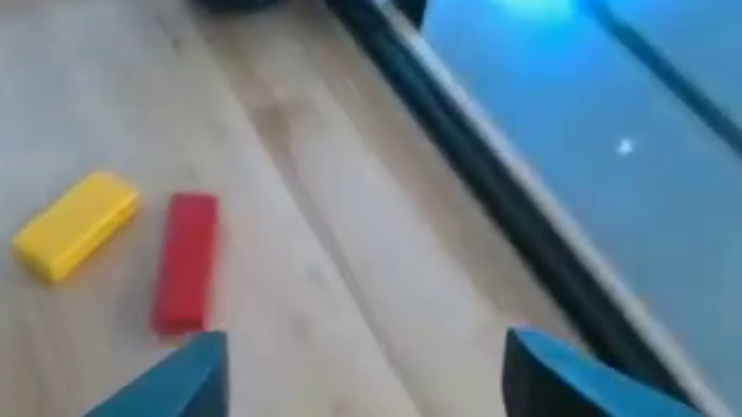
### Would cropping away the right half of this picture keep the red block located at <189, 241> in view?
Yes.

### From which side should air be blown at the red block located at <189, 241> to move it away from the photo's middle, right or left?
Right.

